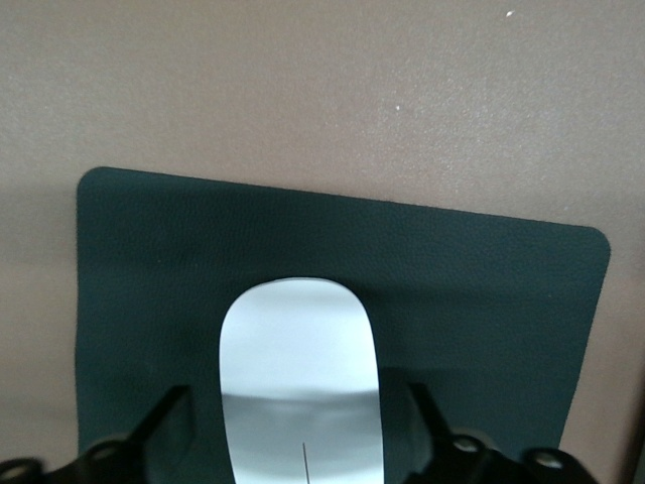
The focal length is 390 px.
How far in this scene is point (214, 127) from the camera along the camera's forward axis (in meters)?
0.144

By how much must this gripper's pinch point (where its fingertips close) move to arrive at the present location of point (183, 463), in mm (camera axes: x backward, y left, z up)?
(-8, 53, -34)

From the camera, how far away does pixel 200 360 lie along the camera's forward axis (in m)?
0.163

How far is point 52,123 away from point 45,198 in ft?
0.094

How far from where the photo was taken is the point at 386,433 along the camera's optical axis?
168 millimetres

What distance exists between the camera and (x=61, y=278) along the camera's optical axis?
0.512ft

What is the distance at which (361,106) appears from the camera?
0.467 feet

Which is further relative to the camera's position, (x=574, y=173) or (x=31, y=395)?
(x=31, y=395)

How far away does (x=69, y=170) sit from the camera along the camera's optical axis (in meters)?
0.148

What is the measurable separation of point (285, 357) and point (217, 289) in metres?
0.040

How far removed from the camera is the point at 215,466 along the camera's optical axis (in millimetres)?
172

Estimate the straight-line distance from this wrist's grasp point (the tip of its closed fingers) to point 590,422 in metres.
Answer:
0.124

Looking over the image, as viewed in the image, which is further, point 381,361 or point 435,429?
point 381,361

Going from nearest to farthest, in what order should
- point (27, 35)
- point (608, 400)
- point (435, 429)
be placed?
point (435, 429) → point (27, 35) → point (608, 400)

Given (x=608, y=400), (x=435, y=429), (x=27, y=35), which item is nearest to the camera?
(x=435, y=429)

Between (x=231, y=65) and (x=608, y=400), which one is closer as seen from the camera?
(x=231, y=65)

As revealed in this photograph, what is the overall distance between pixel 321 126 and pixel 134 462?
4.75 inches

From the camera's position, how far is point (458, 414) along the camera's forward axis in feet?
0.544

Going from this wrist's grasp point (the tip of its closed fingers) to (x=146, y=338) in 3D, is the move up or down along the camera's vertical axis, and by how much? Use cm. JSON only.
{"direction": "up", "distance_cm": 2.4}

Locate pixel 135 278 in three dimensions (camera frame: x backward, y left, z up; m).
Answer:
(-0.156, 0.076, -0.013)

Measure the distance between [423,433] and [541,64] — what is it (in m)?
0.133

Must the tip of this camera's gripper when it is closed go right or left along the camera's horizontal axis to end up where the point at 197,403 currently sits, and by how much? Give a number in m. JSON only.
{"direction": "left", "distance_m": 0.045}

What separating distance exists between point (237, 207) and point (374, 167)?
5.4 centimetres

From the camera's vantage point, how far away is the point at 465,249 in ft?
0.498

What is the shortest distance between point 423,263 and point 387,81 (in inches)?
2.74

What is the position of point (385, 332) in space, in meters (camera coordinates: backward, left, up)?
(-0.159, -0.024, -0.035)

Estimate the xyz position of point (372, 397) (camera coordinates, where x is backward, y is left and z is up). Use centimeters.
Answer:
(-14.5, -1.7, -5.6)
